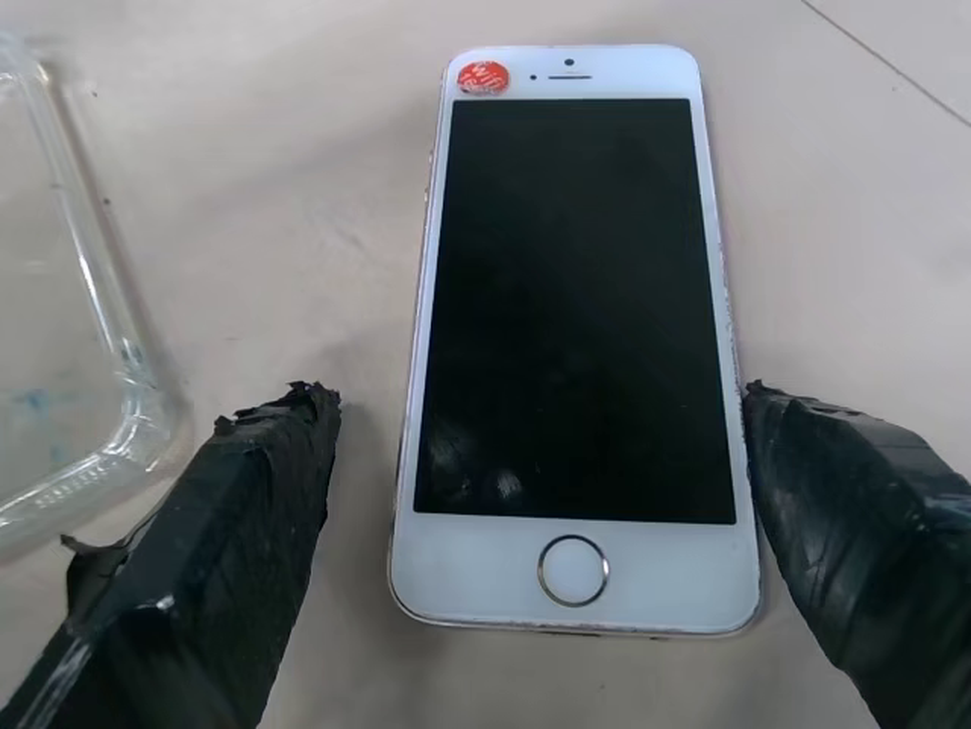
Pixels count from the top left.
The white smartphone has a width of 0.06 metres.
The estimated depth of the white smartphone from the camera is 0.09 metres.
